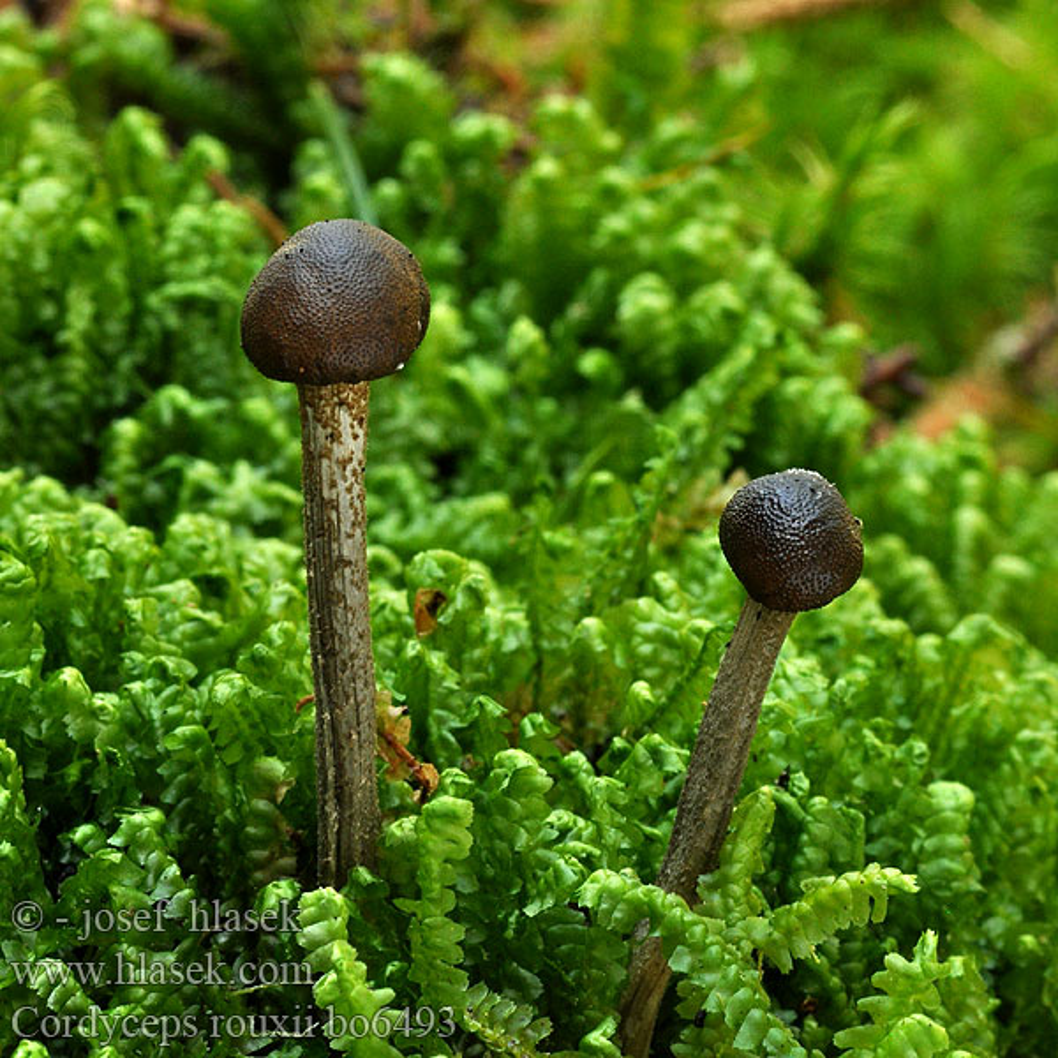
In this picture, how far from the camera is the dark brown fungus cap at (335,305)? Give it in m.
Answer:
0.099 m
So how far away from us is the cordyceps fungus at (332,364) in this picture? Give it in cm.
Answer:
9.9 cm
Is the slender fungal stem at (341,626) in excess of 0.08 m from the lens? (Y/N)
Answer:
Y
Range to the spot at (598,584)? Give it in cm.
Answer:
14.4 cm
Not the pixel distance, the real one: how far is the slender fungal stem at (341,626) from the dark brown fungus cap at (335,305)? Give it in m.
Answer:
0.019 m
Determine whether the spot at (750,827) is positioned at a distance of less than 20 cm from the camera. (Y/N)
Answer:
Y
